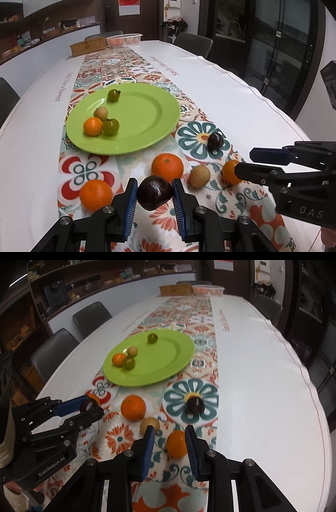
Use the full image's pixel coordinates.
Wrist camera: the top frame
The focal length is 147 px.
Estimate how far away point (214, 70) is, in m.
0.499
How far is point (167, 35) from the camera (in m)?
1.808
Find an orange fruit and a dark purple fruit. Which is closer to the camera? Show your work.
Orange fruit: pixel (93, 126), depth ≈ 21.8 cm
Dark purple fruit: pixel (154, 193), depth ≈ 10.6 cm
Compare the depths: 10.6 < 21.8
Answer: dark purple fruit
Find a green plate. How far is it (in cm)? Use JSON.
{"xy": [146, 124], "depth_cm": 25.7}
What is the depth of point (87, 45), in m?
0.756
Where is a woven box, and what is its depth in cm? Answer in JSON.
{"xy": [88, 47], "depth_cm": 76.6}
